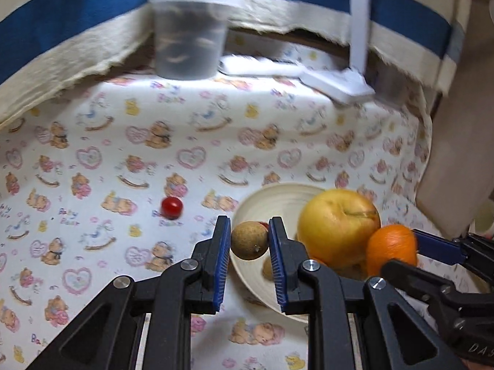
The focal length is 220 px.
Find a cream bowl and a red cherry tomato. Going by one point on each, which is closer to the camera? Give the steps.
Cream bowl: pixel (269, 199), depth ~ 28.6 cm
Red cherry tomato: pixel (172, 207), depth ~ 24.5 cm
Depths: 24.5 < 28.6
Closer to the camera: red cherry tomato
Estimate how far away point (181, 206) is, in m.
0.251
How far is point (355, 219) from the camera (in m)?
0.187
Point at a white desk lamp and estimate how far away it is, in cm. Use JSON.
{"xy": [338, 82], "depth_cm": 27.1}
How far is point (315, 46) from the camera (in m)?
0.344
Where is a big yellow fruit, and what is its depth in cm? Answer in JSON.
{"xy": [341, 226], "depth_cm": 18.2}
